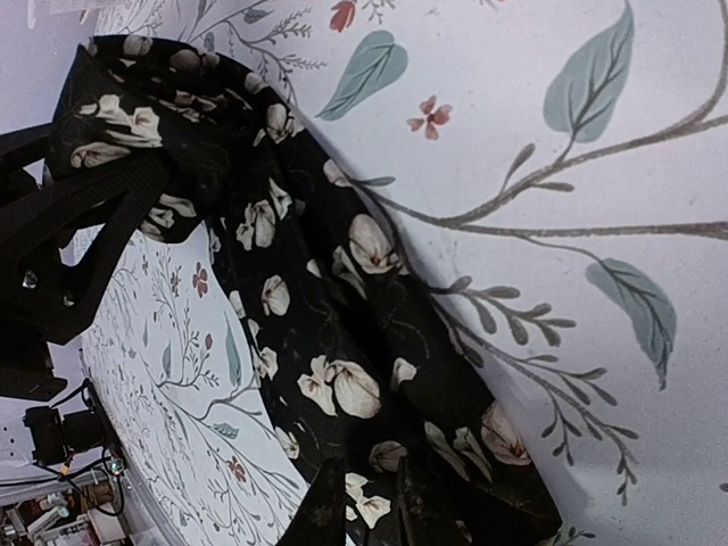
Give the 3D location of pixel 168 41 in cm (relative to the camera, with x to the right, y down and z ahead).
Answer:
(-7.2, -8.4, 11.3)

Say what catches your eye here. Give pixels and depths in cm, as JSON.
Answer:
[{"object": "flowered cloth", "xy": [341, 307], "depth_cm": 9.8}]

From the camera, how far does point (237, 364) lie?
15.5 cm

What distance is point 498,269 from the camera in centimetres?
7.8

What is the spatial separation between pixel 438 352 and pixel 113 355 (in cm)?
40.7

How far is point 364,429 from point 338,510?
0.025m

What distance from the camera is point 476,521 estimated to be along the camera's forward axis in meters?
0.075

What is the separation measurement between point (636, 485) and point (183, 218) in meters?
0.158

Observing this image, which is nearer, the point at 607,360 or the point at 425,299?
the point at 607,360

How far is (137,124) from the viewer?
9.3 centimetres

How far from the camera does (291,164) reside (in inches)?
4.42

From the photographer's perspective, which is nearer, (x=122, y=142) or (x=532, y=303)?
(x=532, y=303)

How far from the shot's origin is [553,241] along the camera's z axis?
7.0cm

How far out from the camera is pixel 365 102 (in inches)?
3.87

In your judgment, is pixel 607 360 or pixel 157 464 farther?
pixel 157 464

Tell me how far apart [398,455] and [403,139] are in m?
0.077

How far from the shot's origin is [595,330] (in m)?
0.065

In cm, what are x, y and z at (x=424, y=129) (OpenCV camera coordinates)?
(1.4, -3.3, 8.7)
